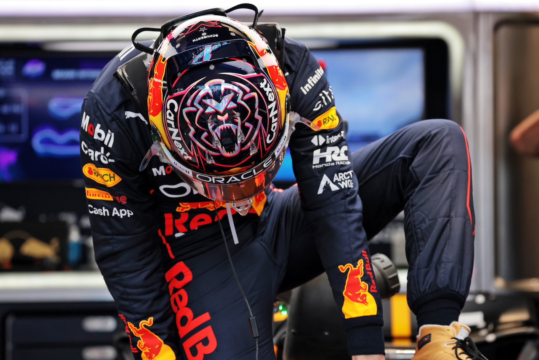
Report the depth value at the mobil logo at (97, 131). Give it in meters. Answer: 1.49 m
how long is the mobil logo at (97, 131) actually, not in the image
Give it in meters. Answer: 0.07 m
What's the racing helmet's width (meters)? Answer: 0.25 m
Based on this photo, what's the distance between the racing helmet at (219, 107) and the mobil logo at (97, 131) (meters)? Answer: 0.29 m
